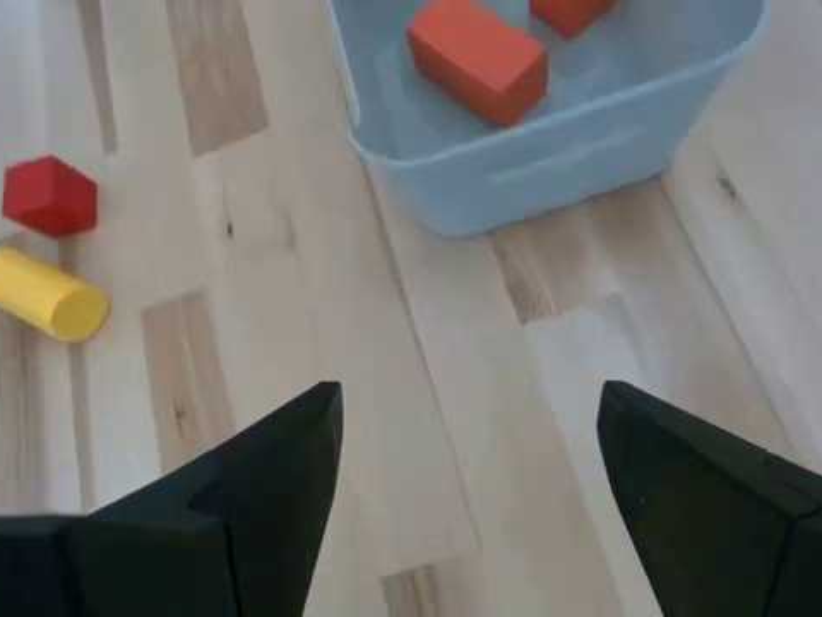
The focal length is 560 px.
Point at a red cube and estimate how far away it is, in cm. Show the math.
Pixel: (50, 194)
Endpoints: (49, 155), (49, 235)
Size in pixels = 235 − 155 = 80 px
Physical size ≈ 4.2 cm
Distance = focal length × physical size ÷ size in pixels = 560 × 4.2 ÷ 80 = 29.4 cm
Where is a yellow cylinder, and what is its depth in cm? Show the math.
Pixel: (38, 292)
Endpoints: (24, 322), (52, 266)
Size in pixels = √((52 − 24)² + (322 − 266)²) = 63 px
Physical size ≈ 2.9 cm
Distance = focal length × physical size ÷ size in pixels = 560 × 2.9 ÷ 63 = 25.8 cm
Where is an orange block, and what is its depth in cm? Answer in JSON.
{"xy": [478, 60], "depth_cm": 23.7}
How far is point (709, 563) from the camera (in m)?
0.072
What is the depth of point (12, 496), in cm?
26.6
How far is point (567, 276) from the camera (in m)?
0.237
